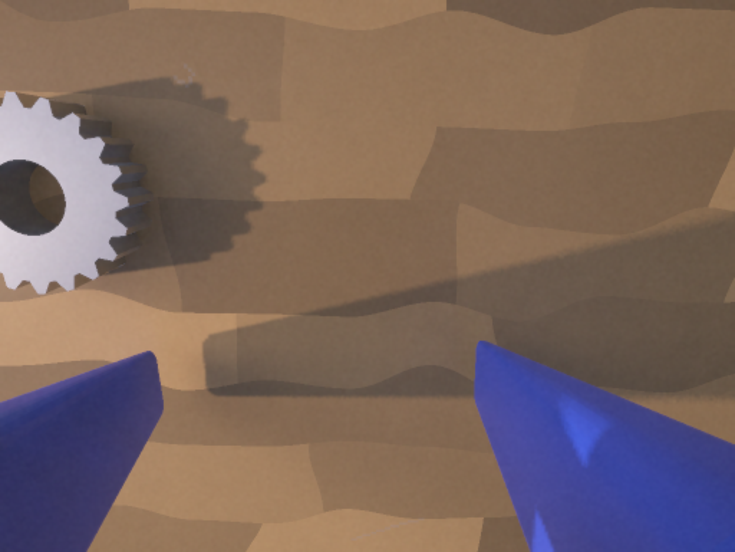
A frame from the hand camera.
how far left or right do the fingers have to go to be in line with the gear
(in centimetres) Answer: 4.3 centimetres left
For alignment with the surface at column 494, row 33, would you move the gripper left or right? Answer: Right
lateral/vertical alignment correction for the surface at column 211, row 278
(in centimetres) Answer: 2.4 centimetres left, then 2.2 centimetres up
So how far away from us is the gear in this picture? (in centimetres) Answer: Around 8.7 centimetres
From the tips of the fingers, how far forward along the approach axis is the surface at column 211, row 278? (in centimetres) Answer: Around 0.5 centimetres
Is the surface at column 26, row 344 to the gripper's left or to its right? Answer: Left
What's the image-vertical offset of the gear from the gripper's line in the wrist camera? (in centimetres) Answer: 4.3 centimetres up
